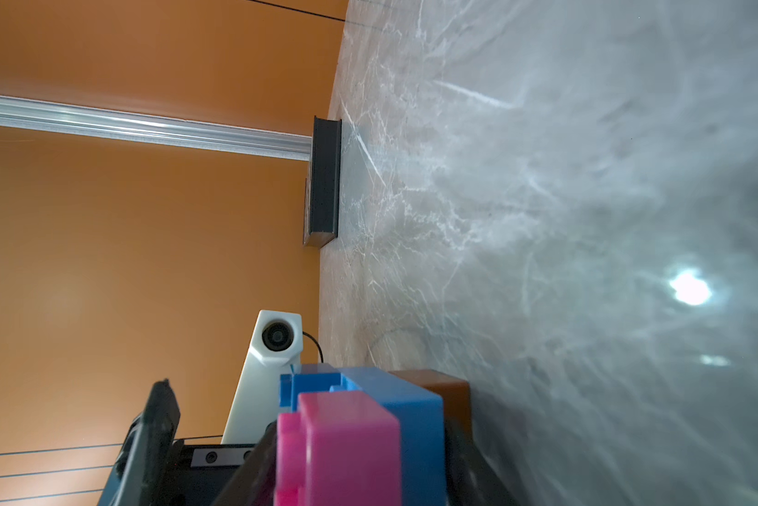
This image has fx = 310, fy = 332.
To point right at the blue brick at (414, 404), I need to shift 1.2 cm to the right and 1.8 cm up.
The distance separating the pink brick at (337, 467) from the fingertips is 3.5 cm.
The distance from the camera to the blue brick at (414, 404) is 8.4 cm.
